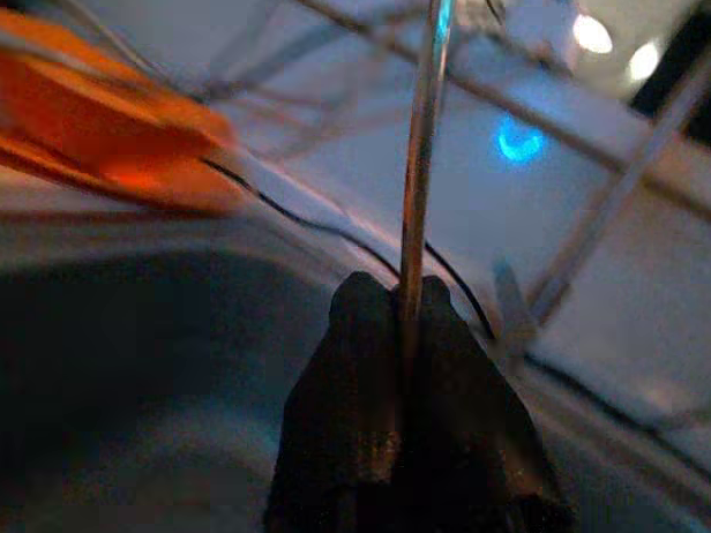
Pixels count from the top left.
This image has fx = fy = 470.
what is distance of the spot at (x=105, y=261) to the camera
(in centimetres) approx. 24 cm
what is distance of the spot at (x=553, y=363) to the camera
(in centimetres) approx. 43 cm
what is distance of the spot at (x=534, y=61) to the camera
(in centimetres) approx. 38 cm
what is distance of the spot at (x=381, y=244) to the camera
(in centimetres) approx. 46 cm
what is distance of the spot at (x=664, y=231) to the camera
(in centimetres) approx. 39 cm
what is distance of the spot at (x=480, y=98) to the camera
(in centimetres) approx. 41 cm
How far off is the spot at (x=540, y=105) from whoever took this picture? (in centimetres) approx. 39 cm
